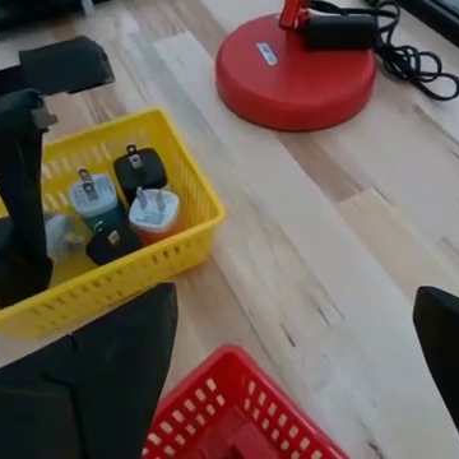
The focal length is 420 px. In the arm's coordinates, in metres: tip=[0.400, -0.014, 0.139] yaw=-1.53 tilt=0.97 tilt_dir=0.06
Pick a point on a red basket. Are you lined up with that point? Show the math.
Red basket: pixel (232, 415)
Where the gripper would land, going straight down: (288, 393)
Gap right in the picture ≈ -0.029 m
Gap up in the picture ≈ 0.001 m
Picture right, in the arm's axes = (cos(yaw), sin(yaw)) = (cos(-1.53), sin(-1.53)) = (0.041, -0.999)
Picture up, in the arm's axes = (-sin(yaw), cos(yaw)) = (0.999, 0.041)
Move = gap right × picture right + gap up × picture up = -0.029 × (0.041, -0.999) + 0.001 × (0.999, 0.041) = (0.000, 0.029) m
New position = tip + move = (0.400, -0.014) + (0.000, 0.029) = (0.400, 0.015) m
Length of the move = √(0.000² + 0.029²) = 0.029 m
Lined up (within 0.02 m)? 0.029 ≥ 0.02, so no
